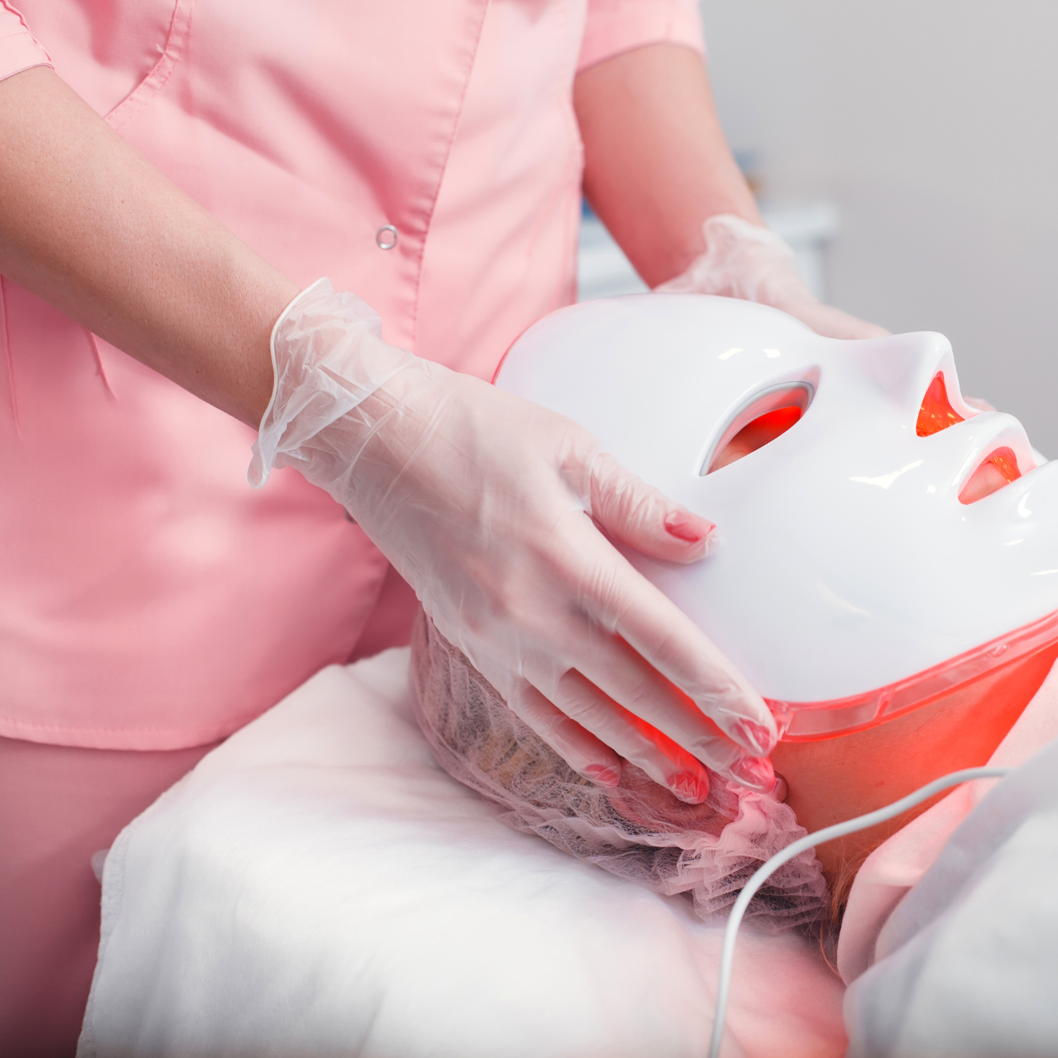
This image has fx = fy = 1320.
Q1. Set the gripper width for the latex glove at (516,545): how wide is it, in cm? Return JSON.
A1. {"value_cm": 8.1}

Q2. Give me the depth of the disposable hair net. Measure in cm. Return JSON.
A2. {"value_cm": 48.7}

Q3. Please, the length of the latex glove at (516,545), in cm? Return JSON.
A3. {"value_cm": 22.7}

